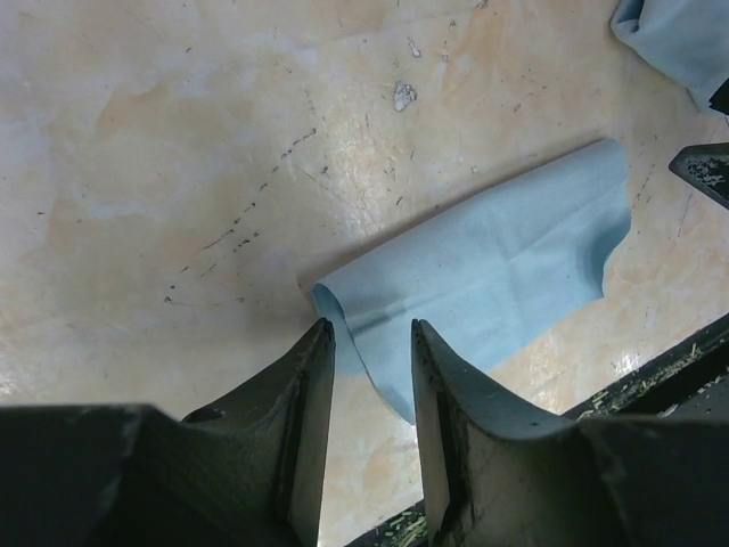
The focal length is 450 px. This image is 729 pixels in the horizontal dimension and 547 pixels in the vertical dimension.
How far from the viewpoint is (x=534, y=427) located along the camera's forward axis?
65 mm

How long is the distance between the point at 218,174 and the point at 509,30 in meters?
0.11

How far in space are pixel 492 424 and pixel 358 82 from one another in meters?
0.11

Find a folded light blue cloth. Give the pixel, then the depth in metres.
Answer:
(490, 268), 0.174 metres

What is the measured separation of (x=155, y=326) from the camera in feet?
0.43

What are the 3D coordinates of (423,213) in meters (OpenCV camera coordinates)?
(0.019, -0.022, 0.160)

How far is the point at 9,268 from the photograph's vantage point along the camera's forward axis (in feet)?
0.37

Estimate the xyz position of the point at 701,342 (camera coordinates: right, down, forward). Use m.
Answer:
(0.205, 0.042, 0.273)

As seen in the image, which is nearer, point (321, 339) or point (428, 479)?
point (428, 479)

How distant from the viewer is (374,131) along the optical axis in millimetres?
144

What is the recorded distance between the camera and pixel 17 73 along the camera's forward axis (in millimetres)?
104

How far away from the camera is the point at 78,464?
0.104 feet

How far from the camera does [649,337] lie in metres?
0.24

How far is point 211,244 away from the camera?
132mm

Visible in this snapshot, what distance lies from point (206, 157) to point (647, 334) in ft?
0.76

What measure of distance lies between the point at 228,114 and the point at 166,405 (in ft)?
0.30

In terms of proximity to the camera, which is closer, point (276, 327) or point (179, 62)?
point (179, 62)

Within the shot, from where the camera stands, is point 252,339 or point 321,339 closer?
point 321,339
